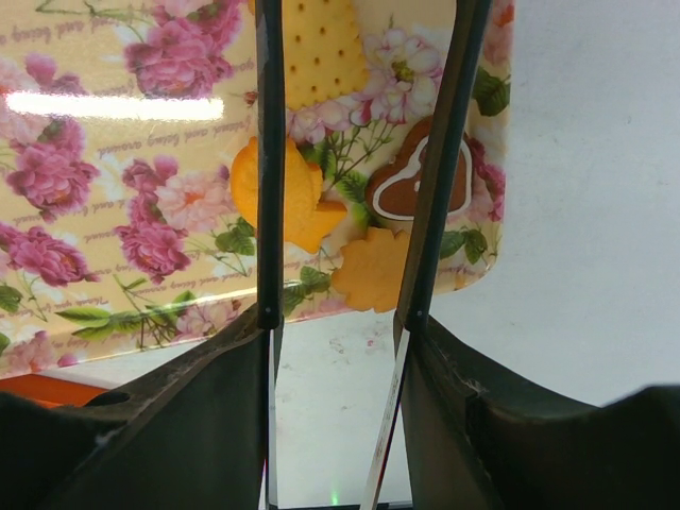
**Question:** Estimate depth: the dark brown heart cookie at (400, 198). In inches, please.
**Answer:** Approximately 7.8 in.

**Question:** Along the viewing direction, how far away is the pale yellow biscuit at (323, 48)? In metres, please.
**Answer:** Its depth is about 0.157 m.

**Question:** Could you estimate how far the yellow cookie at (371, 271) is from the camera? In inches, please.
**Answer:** Its depth is about 8.5 in.

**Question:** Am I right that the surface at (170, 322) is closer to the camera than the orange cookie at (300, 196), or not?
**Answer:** no

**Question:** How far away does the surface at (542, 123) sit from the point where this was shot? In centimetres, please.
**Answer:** Roughly 19.7 cm from the viewpoint.

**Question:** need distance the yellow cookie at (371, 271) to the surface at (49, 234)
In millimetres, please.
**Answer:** Around 144 mm.

